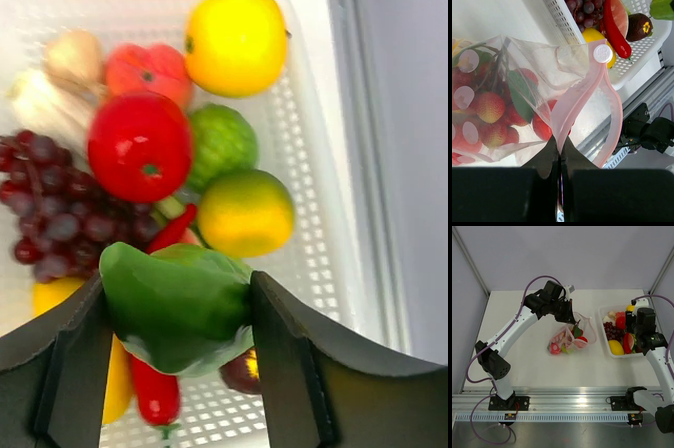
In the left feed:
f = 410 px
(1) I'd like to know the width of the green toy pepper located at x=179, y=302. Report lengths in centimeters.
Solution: The green toy pepper located at x=179, y=302 is approximately 4.5 centimeters in width.
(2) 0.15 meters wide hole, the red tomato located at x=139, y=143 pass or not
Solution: yes
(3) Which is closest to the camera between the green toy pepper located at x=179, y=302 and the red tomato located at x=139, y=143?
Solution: Comparing the green toy pepper located at x=179, y=302 with the red tomato located at x=139, y=143, the nearer to the camera is the green toy pepper.
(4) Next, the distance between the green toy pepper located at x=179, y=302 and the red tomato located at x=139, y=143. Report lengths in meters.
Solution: The actual distance between the green toy pepper located at x=179, y=302 and the red tomato located at x=139, y=143 is close to 0.169 meters.
